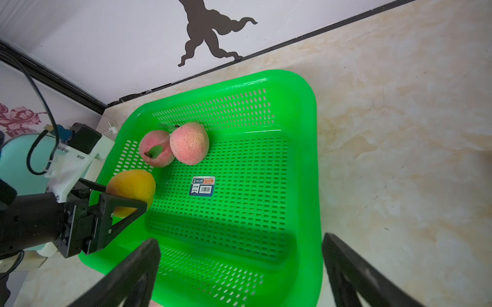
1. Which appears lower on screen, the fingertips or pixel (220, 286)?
In the photo, pixel (220, 286) appears lower than the fingertips.
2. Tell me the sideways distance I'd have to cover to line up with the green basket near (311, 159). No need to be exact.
7 cm right to line up with the green basket near (311, 159).
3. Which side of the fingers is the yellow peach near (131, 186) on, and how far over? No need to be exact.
About 18 cm left.
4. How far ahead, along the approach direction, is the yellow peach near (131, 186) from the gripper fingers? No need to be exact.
Around 17 cm to go.
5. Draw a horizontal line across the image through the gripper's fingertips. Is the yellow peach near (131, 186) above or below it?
In the image, the yellow peach near (131, 186) is above the gripper's fingertips.
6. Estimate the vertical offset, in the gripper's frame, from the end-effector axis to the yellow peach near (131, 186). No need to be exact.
The up/down move of the end effector in its own frame that lines it up with the yellow peach near (131, 186) is 9 cm down.
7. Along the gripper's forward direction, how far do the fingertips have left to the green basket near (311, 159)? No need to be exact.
It's 9 cm.
